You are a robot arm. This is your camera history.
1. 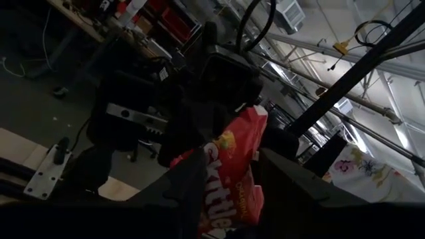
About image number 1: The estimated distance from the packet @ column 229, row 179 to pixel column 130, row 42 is 9 feet.
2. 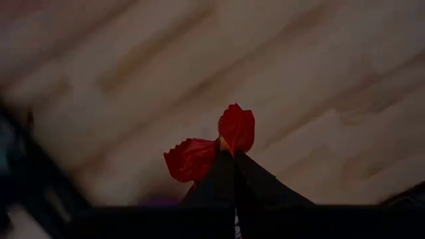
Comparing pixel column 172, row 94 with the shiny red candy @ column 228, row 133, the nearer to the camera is the shiny red candy @ column 228, row 133.
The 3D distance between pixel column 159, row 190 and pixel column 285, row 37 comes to 1 foot.
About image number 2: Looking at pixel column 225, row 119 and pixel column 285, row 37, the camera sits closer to pixel column 225, row 119.
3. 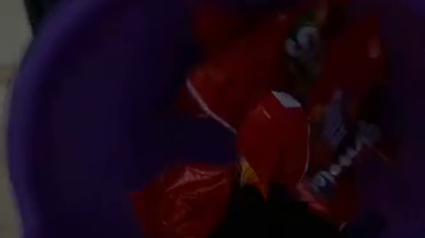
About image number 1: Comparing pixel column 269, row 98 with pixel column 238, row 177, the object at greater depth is pixel column 269, row 98.
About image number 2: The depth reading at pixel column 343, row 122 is 1 foot.
